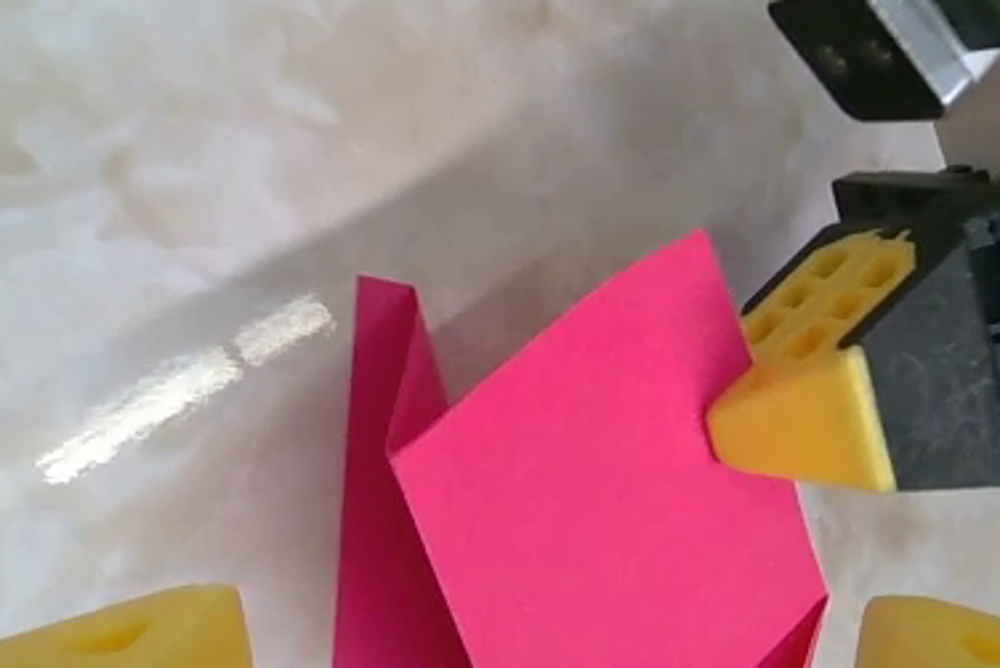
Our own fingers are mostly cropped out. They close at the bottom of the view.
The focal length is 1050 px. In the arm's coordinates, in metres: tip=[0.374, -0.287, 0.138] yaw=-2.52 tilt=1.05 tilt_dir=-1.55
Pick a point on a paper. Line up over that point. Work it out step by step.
Paper: at (583, 608)
Spot straight below the gripper: (38, 628)
Offset right in the picture ≈ 0.084 m
Offset up in the picture ≈ 0.005 m
Picture right, in the arm's axes = (cos(yaw), sin(yaw)) = (cos(-2.52), sin(-2.52)) = (-0.813, -0.582)
Picture up, in the arm's axes = (-sin(yaw), cos(yaw)) = (0.582, -0.813)
Move = offset right * picture right + offset up * picture up = 0.084 * (-0.813, -0.582) + 0.005 * (0.582, -0.813) = (-0.065, -0.053) m
Target = tip + move = (0.374, -0.287) + (-0.065, -0.053) = (0.309, -0.340) m
Length of the move = sqrt((-0.065)^2 + (-0.053)^2) = 0.084 m
Lined up before the move (within 0.02 m)? 0.084 >= 0.02, so no
